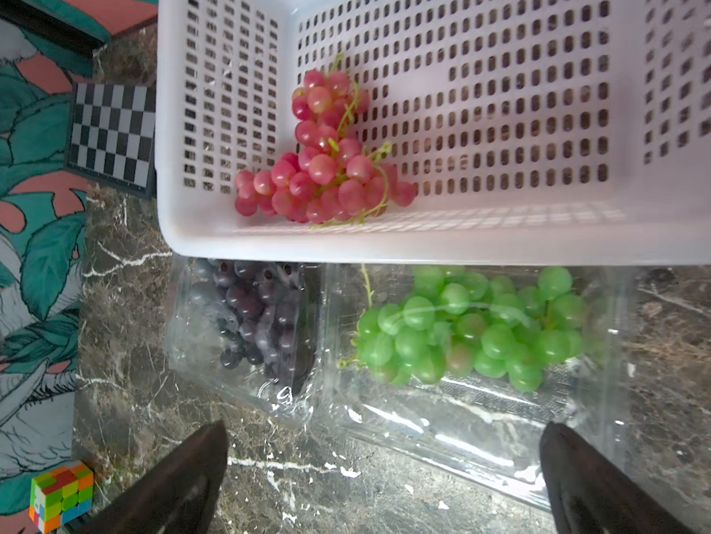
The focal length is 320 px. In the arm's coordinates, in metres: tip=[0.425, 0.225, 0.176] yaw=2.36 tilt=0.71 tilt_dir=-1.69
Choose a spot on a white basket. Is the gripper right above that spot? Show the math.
White basket: pixel (604, 109)
Spot straight below the gripper: (465, 364)
Error right in the picture ≈ 0.078 m
Error up in the picture ≈ 0.144 m
Picture right, in the arm's axes = (cos(yaw), sin(yaw)) = (cos(2.36), sin(2.36)) = (-0.710, 0.704)
Picture up, in the arm's axes = (-sin(yaw), cos(yaw)) = (-0.704, -0.710)
Move = error right × picture right + error up × picture up = 0.078 × (-0.710, 0.704) + 0.144 × (-0.704, -0.710) = (-0.157, -0.047) m
Target = tip + move = (0.425, 0.225) + (-0.157, -0.047) = (0.268, 0.178) m
Length of the move = √((-0.157)² + (-0.047)²) = 0.164 m
Lined up (within 0.02 m)? 0.164 ≥ 0.02, so no
